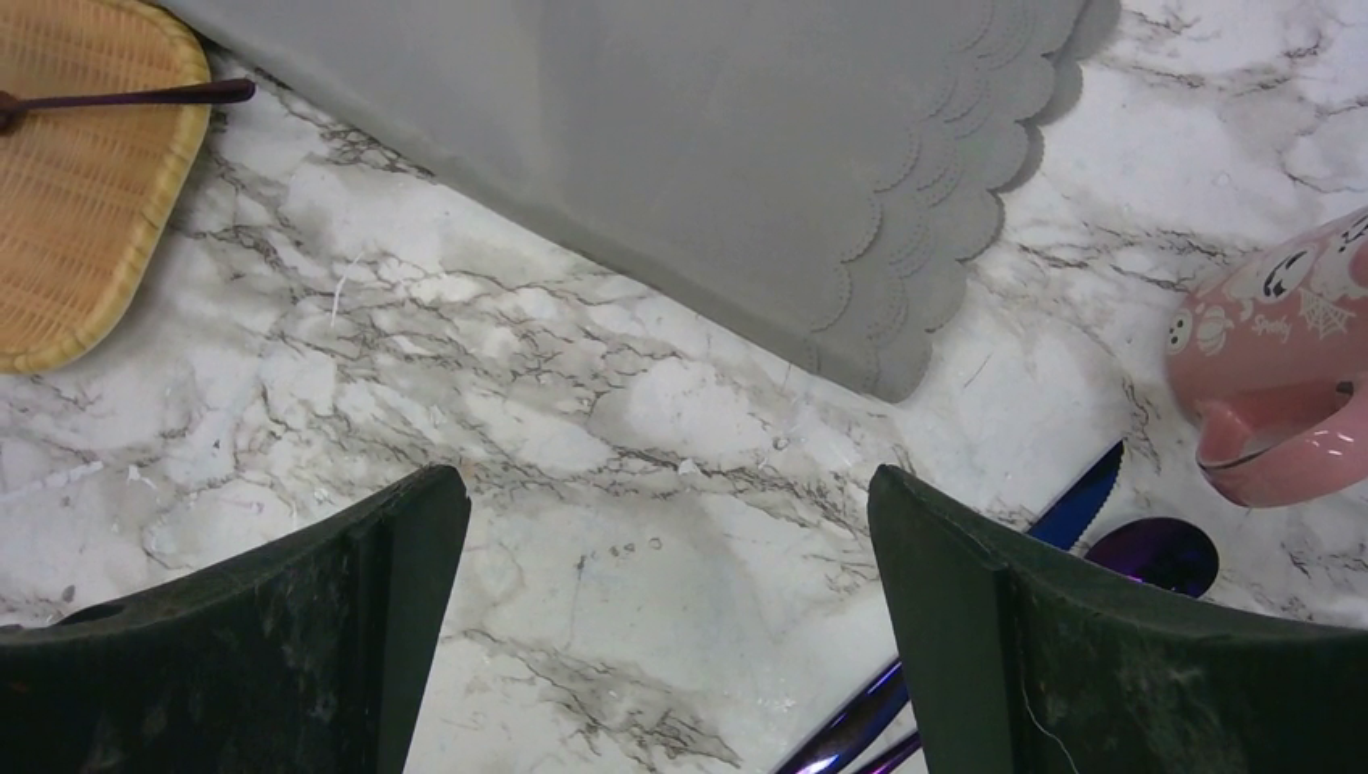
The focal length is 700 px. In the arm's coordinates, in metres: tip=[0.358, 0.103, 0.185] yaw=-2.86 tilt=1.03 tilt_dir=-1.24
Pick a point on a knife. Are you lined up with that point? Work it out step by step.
Knife: at (871, 708)
Spot straight below the gripper: (713, 491)
Gap right in the image ≈ 0.067 m
Gap up in the image ≈ -0.093 m
Image right, in the arm's axes = (cos(yaw), sin(yaw)) = (cos(-2.86), sin(-2.86)) = (-0.961, -0.278)
Image up, in the arm's axes = (-sin(yaw), cos(yaw)) = (0.278, -0.961)
Move = gap right * image right + gap up * image up = 0.067 * (-0.961, -0.278) + (-0.093) * (0.278, -0.961) = (-0.090, 0.071) m
New position = tip + move = (0.358, 0.103) + (-0.090, 0.071) = (0.268, 0.174) m
Length of the move = sqrt((-0.090)^2 + 0.071^2) = 0.115 m
Lined up (within 0.02 m)? 0.115 >= 0.02, so no
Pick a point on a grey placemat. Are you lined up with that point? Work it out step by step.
Grey placemat: at (762, 149)
Spot straight below the gripper: (713, 491)
Gap right in the image ≈ 0.026 m
Gap up in the image ≈ 0.154 m
Image right, in the arm's axes = (cos(yaw), sin(yaw)) = (cos(-2.86), sin(-2.86)) = (-0.961, -0.278)
Image up, in the arm's axes = (-sin(yaw), cos(yaw)) = (0.278, -0.961)
Move = gap right * image right + gap up * image up = 0.026 * (-0.961, -0.278) + 0.154 * (0.278, -0.961) = (0.018, -0.155) m
New position = tip + move = (0.358, 0.103) + (0.018, -0.155) = (0.376, -0.052) m
Length of the move = sqrt(0.018^2 + (-0.155)^2) = 0.156 m
Lined up (within 0.02 m)? 0.156 >= 0.02, so no
